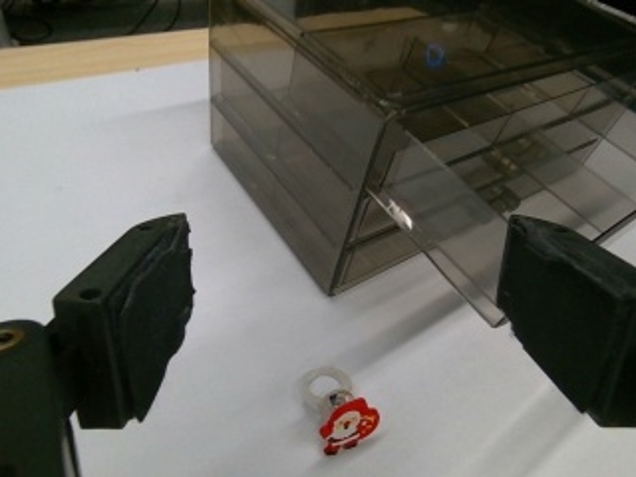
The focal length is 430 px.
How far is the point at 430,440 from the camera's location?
0.17 m

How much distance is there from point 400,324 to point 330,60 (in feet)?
0.39

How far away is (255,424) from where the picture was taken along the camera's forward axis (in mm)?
159

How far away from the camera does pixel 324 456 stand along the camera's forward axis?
157 mm

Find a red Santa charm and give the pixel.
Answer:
(340, 412)

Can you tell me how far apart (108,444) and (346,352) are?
0.316 feet

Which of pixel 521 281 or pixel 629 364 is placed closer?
pixel 629 364

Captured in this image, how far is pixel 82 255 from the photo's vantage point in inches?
8.04

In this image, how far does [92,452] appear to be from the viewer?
14.3 cm

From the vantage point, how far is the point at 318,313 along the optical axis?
0.653ft

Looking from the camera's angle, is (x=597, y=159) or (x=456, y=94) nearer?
(x=456, y=94)

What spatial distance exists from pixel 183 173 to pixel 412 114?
6.16 inches

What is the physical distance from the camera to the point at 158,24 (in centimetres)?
170.9

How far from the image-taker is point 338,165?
169 millimetres

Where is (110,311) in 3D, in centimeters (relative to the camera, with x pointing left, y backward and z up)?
(3.2, -6.6, -1.1)

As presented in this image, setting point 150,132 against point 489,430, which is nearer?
point 489,430

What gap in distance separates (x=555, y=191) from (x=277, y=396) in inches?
9.55

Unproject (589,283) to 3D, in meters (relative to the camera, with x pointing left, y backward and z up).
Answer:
(-0.047, -0.074, -0.008)
